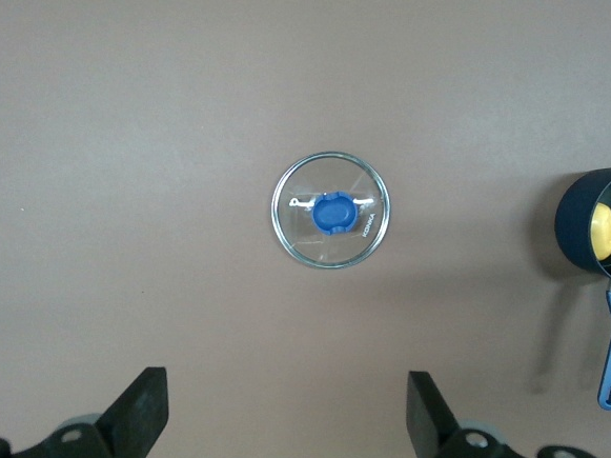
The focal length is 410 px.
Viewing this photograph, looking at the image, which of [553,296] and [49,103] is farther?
[553,296]

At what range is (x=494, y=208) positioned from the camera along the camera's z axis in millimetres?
607

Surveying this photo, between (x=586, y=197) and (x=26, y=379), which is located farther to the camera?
(x=26, y=379)

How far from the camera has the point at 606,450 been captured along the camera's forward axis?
64.7 cm

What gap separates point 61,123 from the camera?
0.584 meters

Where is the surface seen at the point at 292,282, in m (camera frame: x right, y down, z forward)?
(-0.019, 0.081, 0.613)

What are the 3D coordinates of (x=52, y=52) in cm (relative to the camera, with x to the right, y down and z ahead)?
(-35.1, -24.5, 57.4)

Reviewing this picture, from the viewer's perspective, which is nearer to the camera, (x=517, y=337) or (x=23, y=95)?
(x=23, y=95)

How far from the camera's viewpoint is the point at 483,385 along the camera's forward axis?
0.634 meters

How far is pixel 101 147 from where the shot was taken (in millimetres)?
588

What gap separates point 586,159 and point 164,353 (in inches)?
27.65

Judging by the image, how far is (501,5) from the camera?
578 millimetres

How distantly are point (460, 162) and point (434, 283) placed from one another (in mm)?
185

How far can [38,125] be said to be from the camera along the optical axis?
583 millimetres

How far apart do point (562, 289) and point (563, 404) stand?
19.3 centimetres

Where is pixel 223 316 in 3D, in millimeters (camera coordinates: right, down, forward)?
(-124, 132, 616)

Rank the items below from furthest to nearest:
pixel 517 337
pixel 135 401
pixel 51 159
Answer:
1. pixel 517 337
2. pixel 51 159
3. pixel 135 401

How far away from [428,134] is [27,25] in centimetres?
57.8

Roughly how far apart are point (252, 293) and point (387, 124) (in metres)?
0.318

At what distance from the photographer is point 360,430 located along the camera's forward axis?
638 millimetres

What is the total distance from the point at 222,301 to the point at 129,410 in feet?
1.647

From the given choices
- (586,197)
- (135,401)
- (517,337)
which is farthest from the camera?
(517,337)

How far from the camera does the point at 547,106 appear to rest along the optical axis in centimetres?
59.3
